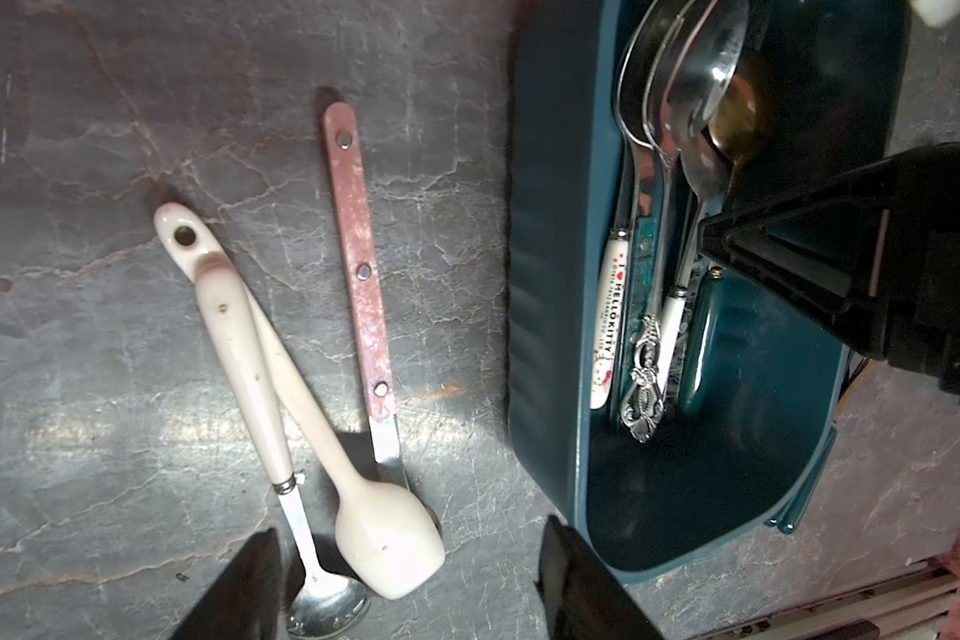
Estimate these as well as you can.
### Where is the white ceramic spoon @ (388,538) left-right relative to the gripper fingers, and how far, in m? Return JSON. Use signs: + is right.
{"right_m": -0.010}

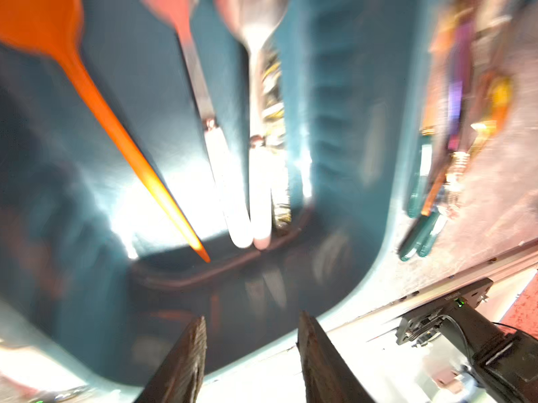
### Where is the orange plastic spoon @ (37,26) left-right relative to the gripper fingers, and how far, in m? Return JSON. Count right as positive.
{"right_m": -0.081}

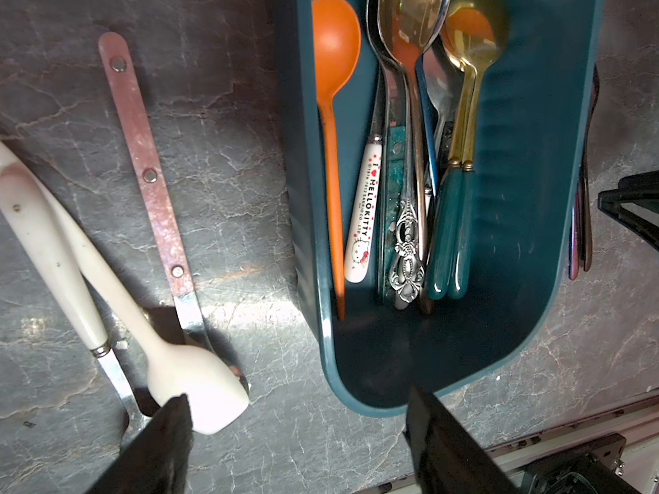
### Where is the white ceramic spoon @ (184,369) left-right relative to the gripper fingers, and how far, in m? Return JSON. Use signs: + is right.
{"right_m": -0.059}

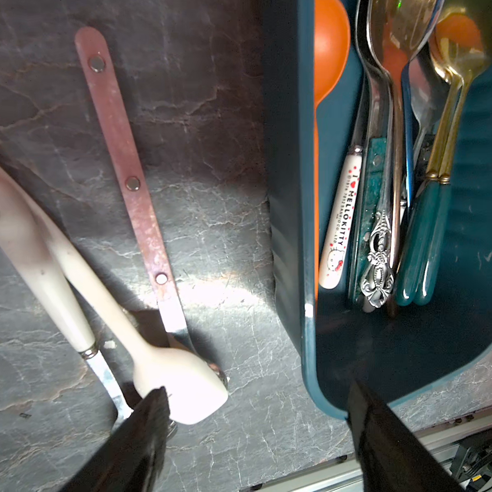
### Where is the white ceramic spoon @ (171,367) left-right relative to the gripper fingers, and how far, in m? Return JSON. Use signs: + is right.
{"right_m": -0.047}

